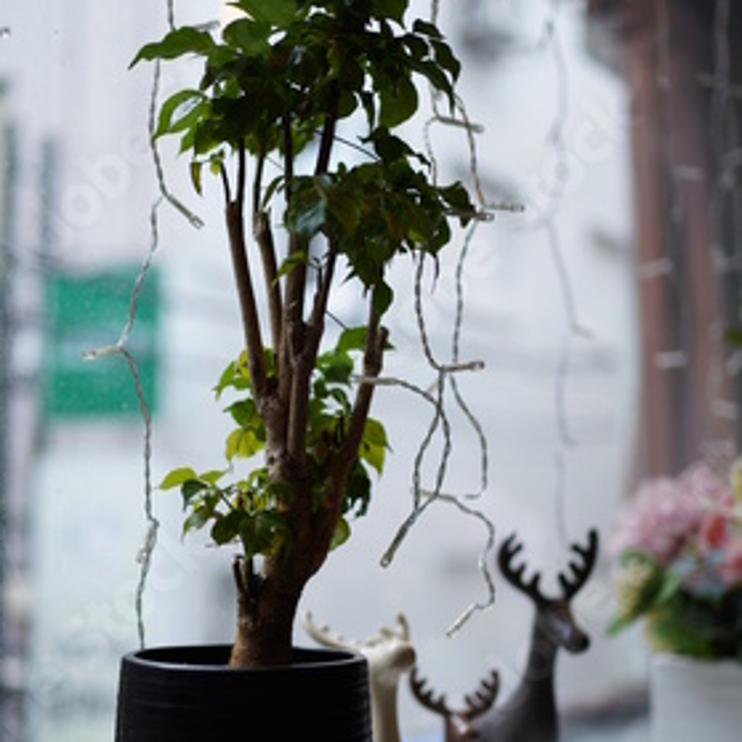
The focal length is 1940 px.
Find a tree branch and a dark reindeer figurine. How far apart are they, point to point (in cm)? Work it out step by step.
Tree branch: pixel (246, 291), depth ≈ 82.1 cm
Dark reindeer figurine: pixel (530, 716), depth ≈ 102.1 cm
Difference in the image plane ≈ 25.0 cm
Depth difference = 102.1 - 82.1 = 20.0 cm
Straight-line distance = √(difference in the image plane² + depth difference²) = √(25.0² + 20.0²) = 32.0 cm
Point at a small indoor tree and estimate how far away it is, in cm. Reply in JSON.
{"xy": [317, 230], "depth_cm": 76.0}
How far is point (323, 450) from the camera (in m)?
0.834
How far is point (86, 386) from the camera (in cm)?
95.3
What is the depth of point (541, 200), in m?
1.366
